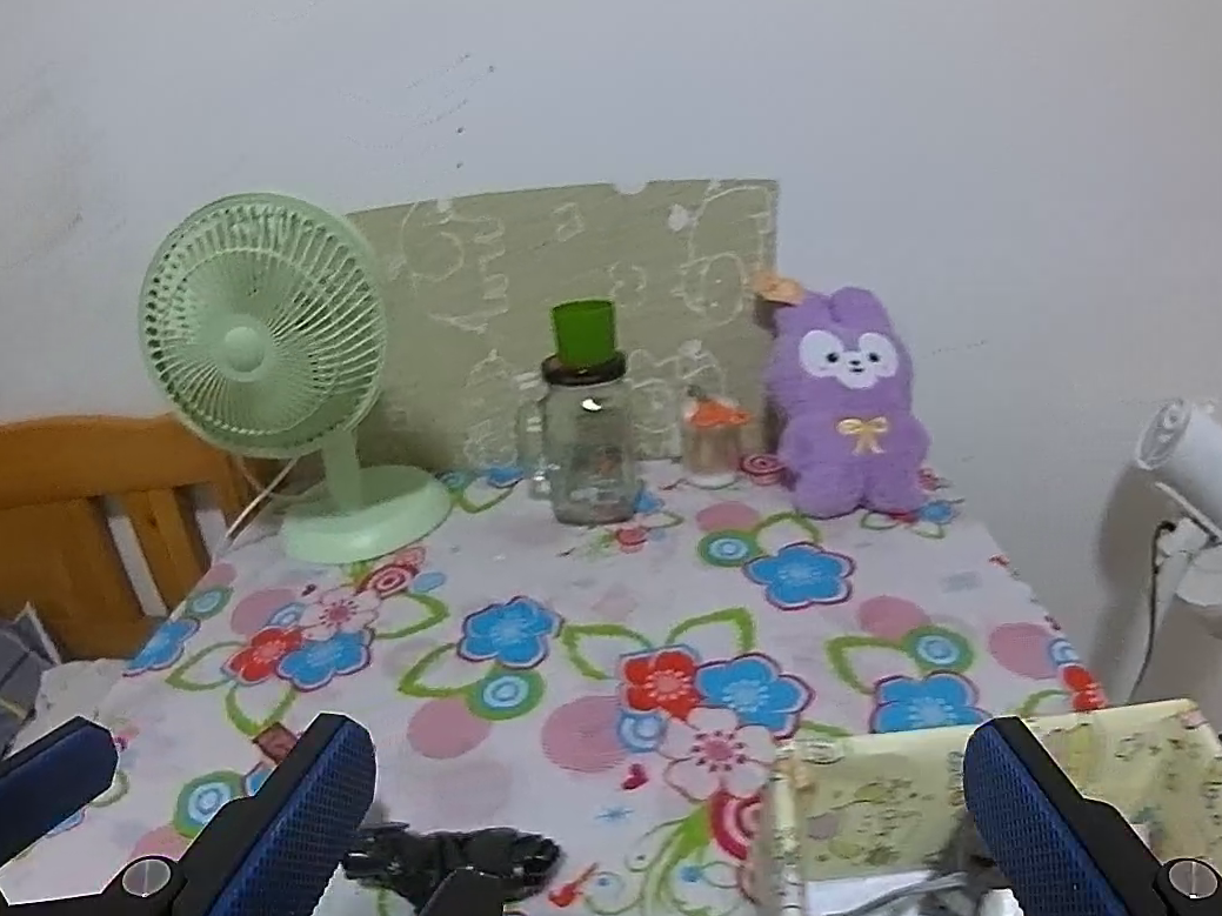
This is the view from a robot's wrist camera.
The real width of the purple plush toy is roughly 4.8 in.
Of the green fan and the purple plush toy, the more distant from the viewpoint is the purple plush toy.
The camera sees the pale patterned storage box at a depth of 10.6 in.
